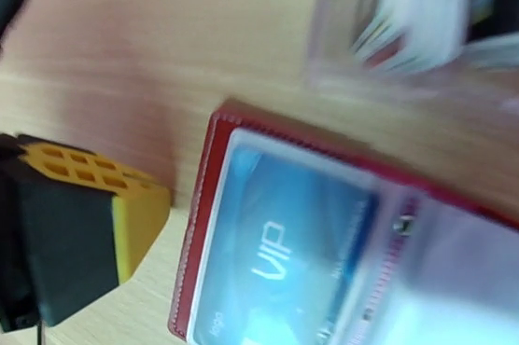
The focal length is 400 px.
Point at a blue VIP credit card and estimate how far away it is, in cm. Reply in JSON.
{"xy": [289, 229], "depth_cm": 13.4}
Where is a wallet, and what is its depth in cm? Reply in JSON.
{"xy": [336, 273], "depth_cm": 13.1}
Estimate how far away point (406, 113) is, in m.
0.122
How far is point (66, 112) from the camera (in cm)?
18.5
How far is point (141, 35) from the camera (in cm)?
15.7
